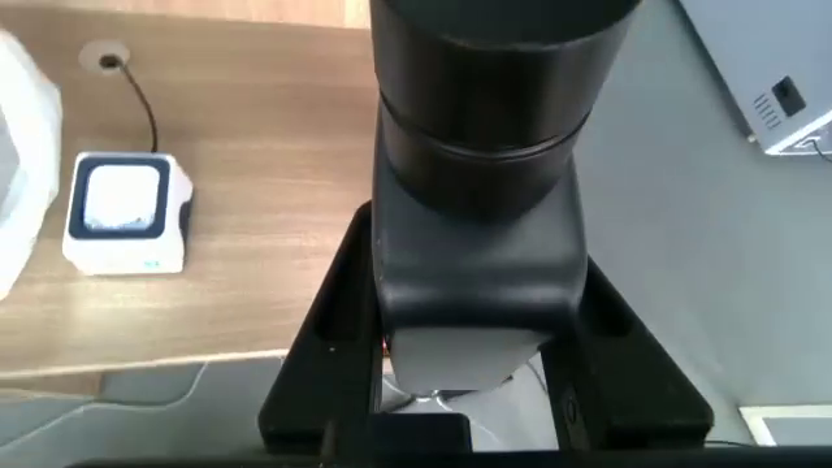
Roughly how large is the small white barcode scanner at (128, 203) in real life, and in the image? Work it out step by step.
True span ≈ 13.3 cm
Opposite edges: (125, 274), (131, 152)
Apparent span = √((131 - 125)² + (274 - 152)²) = 122 px
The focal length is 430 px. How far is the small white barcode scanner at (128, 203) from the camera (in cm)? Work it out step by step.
Depth = focal length × true span / apparent span = 430 × 13.3 / 122 = 46.9 cm
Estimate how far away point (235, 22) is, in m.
0.593
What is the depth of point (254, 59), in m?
0.591
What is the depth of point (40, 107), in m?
0.471
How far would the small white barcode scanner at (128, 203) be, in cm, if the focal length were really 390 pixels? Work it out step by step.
Depth = focal length × true span / apparent span = 390 × 13.3 / 122 = 42.5 cm
